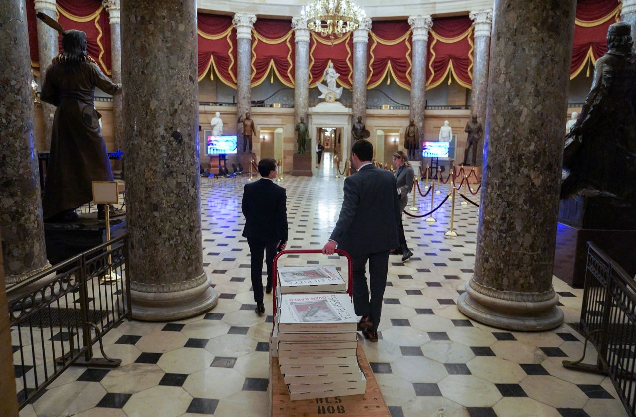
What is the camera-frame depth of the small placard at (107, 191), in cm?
525.4
